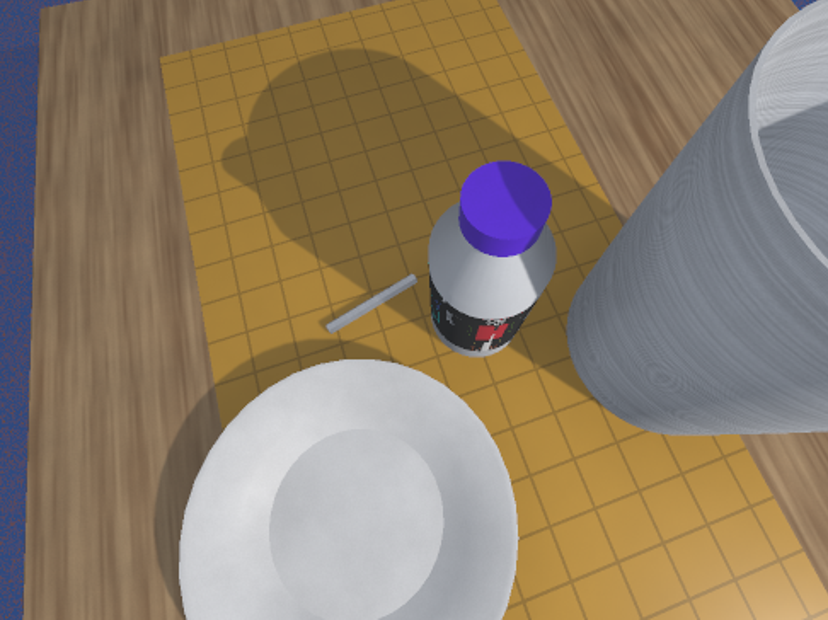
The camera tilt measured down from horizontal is 72 deg.
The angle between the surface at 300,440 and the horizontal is 27 deg.
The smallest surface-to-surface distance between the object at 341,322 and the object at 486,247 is 1.3 centimeters.
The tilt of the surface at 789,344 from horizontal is 90 deg.
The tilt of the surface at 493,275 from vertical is 28 deg.
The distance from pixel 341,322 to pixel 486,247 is 13.1 centimeters.
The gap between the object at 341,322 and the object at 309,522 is 2.8 centimeters.
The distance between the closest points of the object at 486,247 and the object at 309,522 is 2.2 centimeters.
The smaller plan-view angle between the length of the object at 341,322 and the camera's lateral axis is 32 deg.
